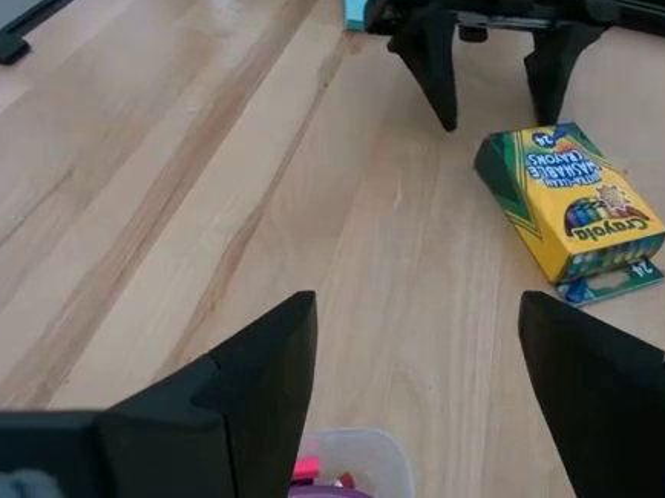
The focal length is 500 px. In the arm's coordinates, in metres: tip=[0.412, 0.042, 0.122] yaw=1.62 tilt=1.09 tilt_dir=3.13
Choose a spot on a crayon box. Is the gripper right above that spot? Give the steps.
Crayon box: pixel (575, 209)
Going straight down, the gripper lands at: (363, 475)
Offset right in the picture ≈ 0.115 m
Offset up in the picture ≈ 0.135 m
Picture right, in the arm's axes = (cos(yaw), sin(yaw)) = (cos(1.62), sin(1.62)) = (-0.049, 0.999)
Picture up, in the arm's axes = (-sin(yaw), cos(yaw)) = (-0.999, -0.049)
Move = offset right × picture right + offset up × picture up = 0.115 × (-0.049, 0.999) + 0.135 × (-0.999, -0.049) = (-0.141, 0.108) m
Goal = tip + move = (0.412, 0.042) + (-0.141, 0.108) = (0.271, 0.150) m
Length of the move = √((-0.141)² + 0.108²) = 0.178 m
Lined up (within 0.02 m)? 0.178 ≥ 0.02, so no
